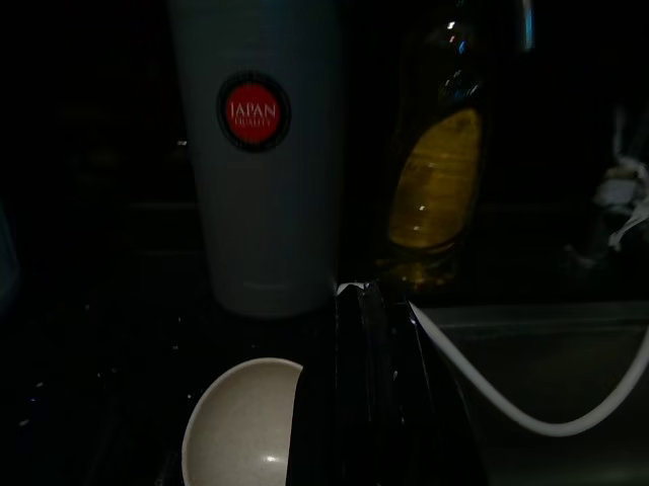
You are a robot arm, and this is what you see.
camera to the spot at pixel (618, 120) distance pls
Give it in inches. 16.5
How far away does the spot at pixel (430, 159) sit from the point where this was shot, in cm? 36.7
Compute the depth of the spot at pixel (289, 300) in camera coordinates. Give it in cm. 32.0
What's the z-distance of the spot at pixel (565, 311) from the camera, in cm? 40.1
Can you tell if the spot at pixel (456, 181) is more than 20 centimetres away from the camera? Yes
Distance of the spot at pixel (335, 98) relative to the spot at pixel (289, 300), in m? 0.152
